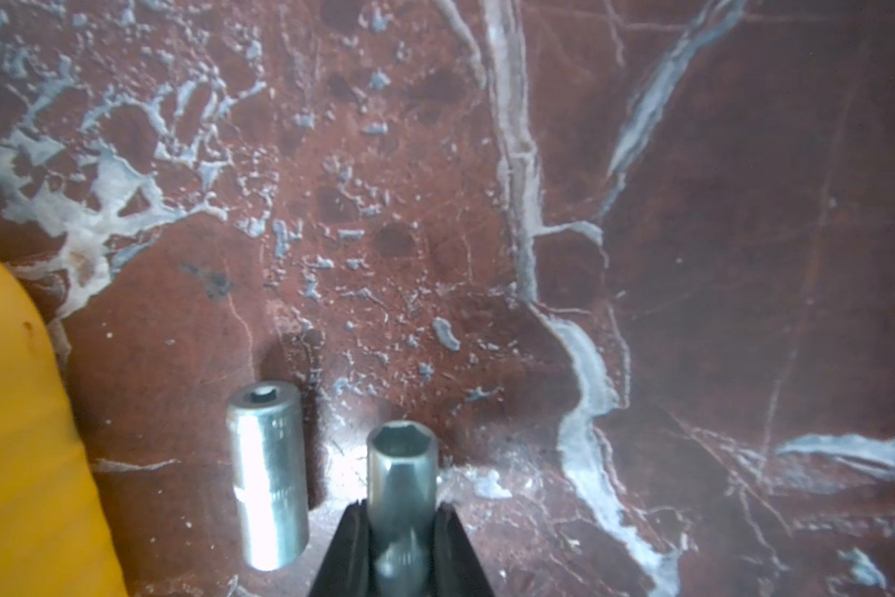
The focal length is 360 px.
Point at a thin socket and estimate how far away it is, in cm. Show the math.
Location: (264, 407)
Endpoints: (233, 478), (305, 473)
Apparent size = sqrt((305 - 233)^2 + (478 - 473)^2) = 72 px
Real size: about 1.9 cm
Distance from the camera = focal length * real size / apparent size = 360 * 1.9 / 72 = 9.5 cm
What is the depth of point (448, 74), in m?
0.088
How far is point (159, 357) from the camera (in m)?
0.114
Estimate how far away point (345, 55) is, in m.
0.089
